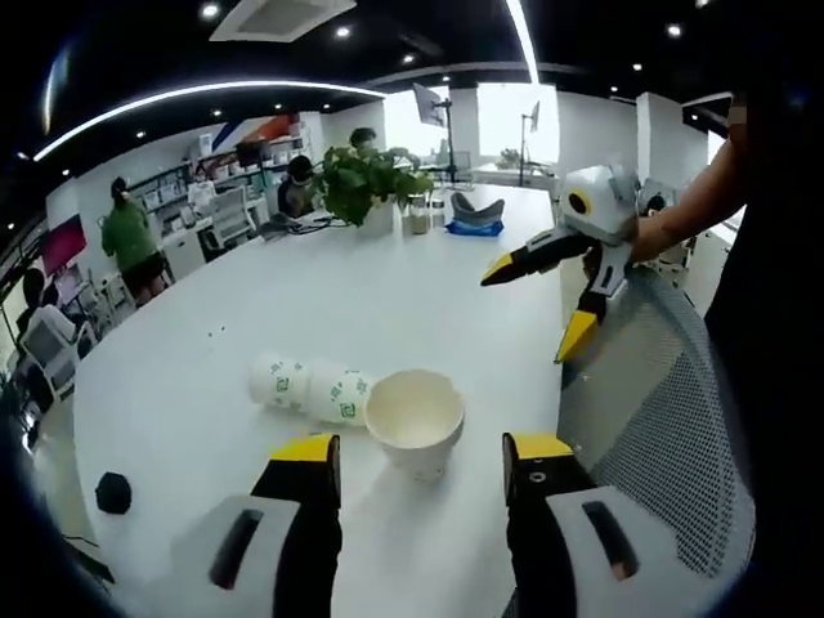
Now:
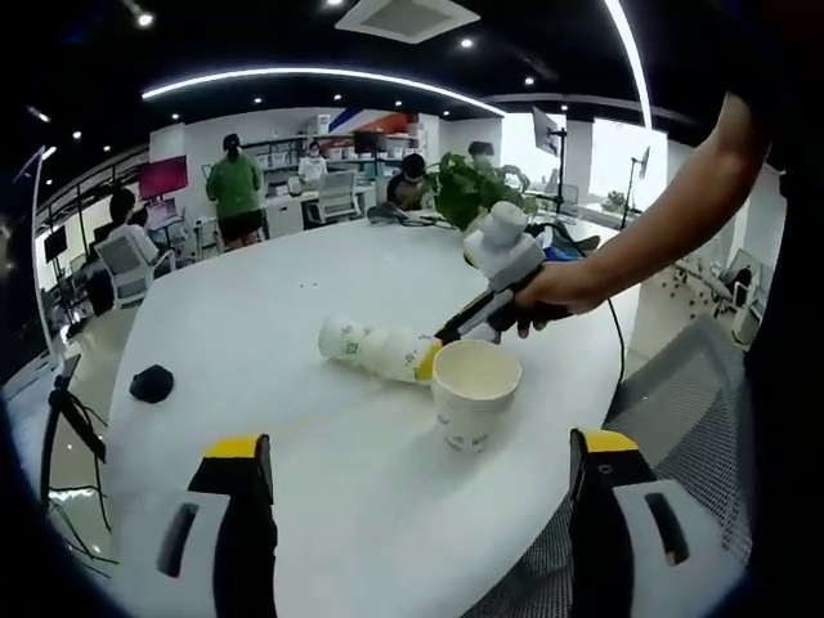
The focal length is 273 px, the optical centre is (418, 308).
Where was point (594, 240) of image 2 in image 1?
[498, 204]
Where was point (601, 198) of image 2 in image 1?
[494, 158]
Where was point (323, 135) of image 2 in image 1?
[208, 156]
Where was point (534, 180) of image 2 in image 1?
[424, 155]
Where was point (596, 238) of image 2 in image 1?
[501, 202]
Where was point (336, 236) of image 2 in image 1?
[236, 264]
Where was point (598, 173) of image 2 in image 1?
[487, 134]
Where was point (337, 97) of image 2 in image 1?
[217, 113]
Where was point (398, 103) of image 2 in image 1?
[278, 106]
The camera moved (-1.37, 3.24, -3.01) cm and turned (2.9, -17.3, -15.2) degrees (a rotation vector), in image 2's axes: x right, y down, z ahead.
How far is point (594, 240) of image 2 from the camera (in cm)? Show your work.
Same point in image 1: (498, 204)
Lens distortion: too large to triangulate
Depth by eye ≈ 68.5 cm
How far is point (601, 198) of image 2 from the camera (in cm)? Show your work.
Same point in image 1: (494, 158)
Lens distortion: too large to triangulate
Depth by eye ≈ 418.2 cm
